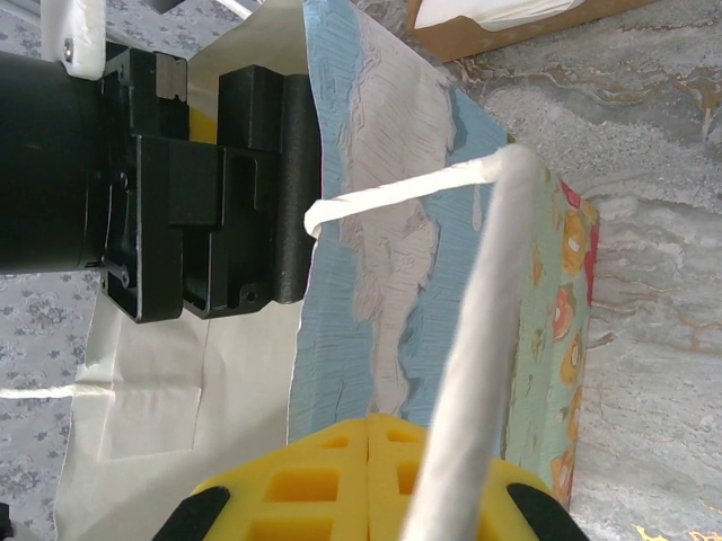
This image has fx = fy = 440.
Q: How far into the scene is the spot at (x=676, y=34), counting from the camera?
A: 29.3 centimetres
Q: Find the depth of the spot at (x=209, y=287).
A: 10.5 centimetres
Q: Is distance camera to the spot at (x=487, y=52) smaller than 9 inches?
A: no
